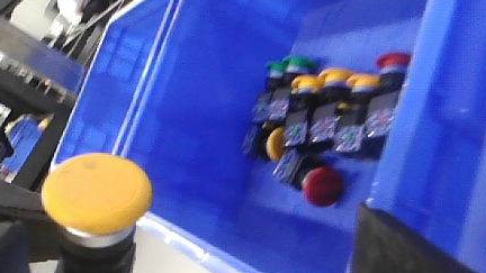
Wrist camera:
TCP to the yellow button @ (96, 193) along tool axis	0.072 m.
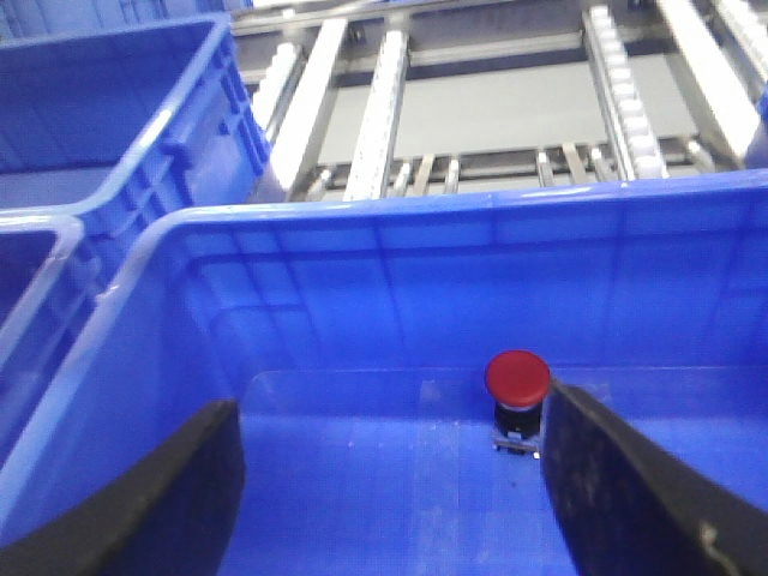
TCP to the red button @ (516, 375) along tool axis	0.211 m.
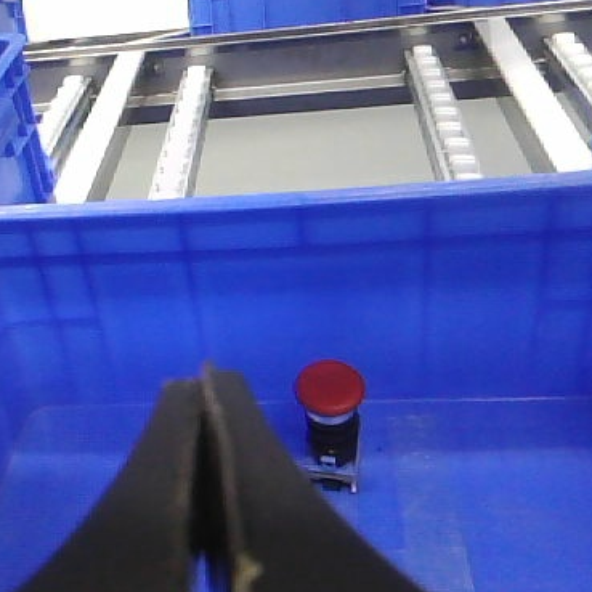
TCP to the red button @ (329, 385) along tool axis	0.282 m.
